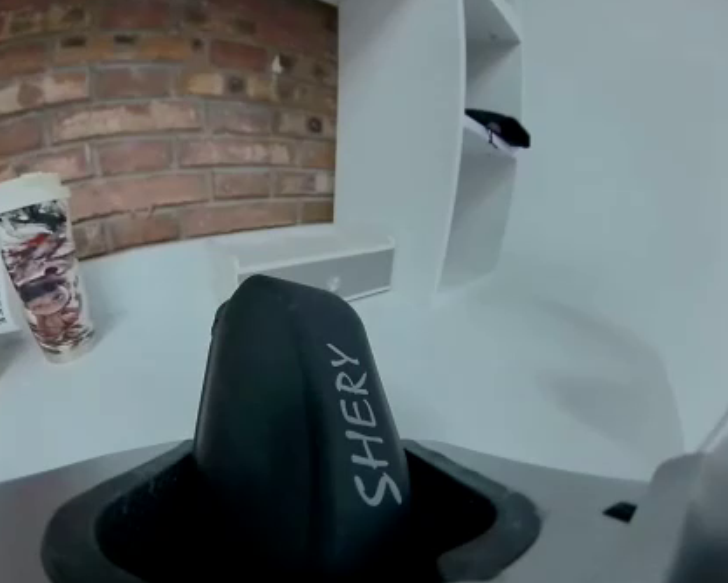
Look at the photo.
Question: how far away is the black oblong case @ (299, 445) from the camera in this shot
I need it in meters. A rough figure will do.
Answer: 0.08 m.

Question: How much farther into the scene does the spot at (404, 150) lie than the spot at (74, 316)? I need it in meters. A rough figure will do.
Answer: 0.21 m.

Question: How far are the spot at (475, 404) and the black oblong case @ (299, 445) from each other? I need it in meters. A rough figure will do.
Answer: 0.18 m.

Question: Quick one: depth of the spot at (364, 264)? I need it in meters. A rough figure will do.
Answer: 0.36 m.

Question: whether the spot at (164, 313) is farther from the viewer than the spot at (475, 404)
Answer: Yes.

Question: what is distance of the spot at (388, 166) to the camera
I need it in meters. A rough figure will do.
Answer: 0.39 m.

Question: Say whether the spot at (117, 201) is located less than 0.5 m from the camera that shot this.
Answer: Yes.

